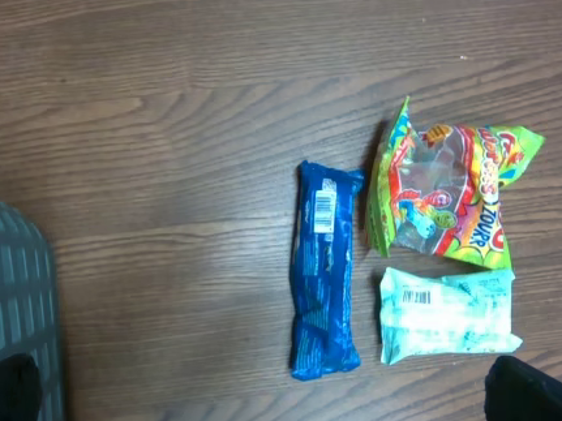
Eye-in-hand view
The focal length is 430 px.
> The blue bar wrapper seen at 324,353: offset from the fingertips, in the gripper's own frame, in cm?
Right by 6 centimetres, down by 18 centimetres, forward by 20 centimetres
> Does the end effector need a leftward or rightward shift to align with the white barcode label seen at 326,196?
Right
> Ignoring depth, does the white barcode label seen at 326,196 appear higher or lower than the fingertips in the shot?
Higher
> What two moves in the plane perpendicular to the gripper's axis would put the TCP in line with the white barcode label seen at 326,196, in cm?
Right by 6 centimetres, down by 6 centimetres
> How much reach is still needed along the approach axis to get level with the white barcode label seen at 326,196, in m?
0.27 metres
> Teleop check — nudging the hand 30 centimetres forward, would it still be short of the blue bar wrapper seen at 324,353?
No
